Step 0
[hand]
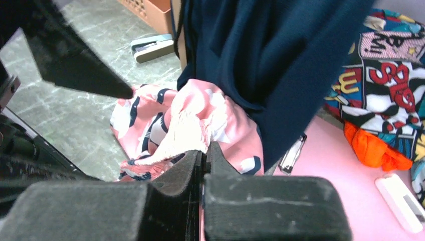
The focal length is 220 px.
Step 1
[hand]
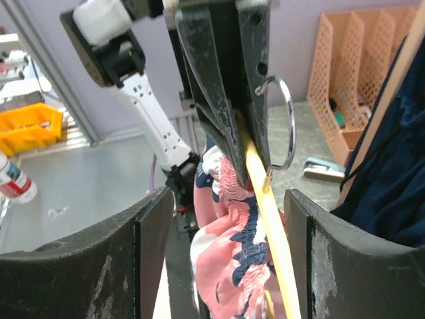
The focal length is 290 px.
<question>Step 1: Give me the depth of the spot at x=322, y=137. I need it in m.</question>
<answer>approximately 0.819 metres</answer>
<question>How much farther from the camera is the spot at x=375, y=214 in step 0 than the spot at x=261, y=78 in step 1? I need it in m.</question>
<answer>0.225 metres</answer>
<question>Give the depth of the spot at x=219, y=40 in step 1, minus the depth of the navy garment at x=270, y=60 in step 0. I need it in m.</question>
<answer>0.055 metres</answer>
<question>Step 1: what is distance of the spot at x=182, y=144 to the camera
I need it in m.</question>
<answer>approximately 0.612 metres</answer>
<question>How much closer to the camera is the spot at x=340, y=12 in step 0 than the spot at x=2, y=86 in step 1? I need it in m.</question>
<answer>1.039 metres</answer>
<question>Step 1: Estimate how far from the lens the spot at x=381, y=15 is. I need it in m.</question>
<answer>approximately 0.718 metres</answer>
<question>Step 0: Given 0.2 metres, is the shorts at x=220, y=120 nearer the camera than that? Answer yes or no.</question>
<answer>yes</answer>
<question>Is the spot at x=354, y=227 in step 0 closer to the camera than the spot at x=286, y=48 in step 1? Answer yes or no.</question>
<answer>yes</answer>
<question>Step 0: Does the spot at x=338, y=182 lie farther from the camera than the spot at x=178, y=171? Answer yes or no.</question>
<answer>yes</answer>
